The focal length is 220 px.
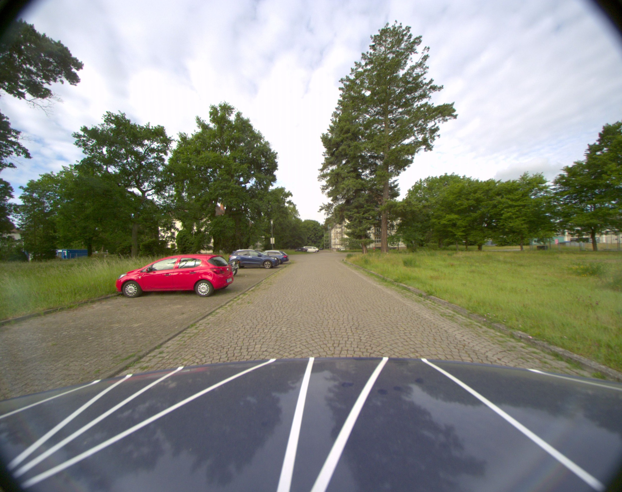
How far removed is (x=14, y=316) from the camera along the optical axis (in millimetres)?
5467

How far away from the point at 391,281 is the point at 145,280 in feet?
31.7

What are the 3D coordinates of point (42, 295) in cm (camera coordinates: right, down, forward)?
(-857, 147, 693)

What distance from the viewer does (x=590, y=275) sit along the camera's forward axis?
8.90 m

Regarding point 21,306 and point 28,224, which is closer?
point 21,306

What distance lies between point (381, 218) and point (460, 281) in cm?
2616

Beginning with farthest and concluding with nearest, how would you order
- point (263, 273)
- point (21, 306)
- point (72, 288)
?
point (263, 273) → point (72, 288) → point (21, 306)

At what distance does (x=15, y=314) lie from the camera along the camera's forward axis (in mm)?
5511

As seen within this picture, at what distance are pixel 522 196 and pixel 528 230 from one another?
4502mm

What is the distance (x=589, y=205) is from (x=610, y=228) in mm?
2701

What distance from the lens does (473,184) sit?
1298 inches

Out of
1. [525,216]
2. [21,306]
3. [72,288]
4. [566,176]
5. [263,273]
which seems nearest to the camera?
[21,306]

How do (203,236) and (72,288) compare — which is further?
(203,236)

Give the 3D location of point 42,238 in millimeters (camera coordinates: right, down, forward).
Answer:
(-42478, -1483, 34425)

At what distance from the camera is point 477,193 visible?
104 feet

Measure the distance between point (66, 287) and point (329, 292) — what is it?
8.69m

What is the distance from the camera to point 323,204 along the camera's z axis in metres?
34.4

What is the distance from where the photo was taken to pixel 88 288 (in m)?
7.56

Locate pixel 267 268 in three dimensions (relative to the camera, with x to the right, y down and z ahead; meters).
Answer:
(-3.64, 1.64, 17.81)

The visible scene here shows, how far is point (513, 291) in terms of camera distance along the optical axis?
22.4 ft

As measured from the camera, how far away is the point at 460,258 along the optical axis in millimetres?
18169

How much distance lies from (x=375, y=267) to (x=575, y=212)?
70.0 ft

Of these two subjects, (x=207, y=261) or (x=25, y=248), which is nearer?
(x=207, y=261)
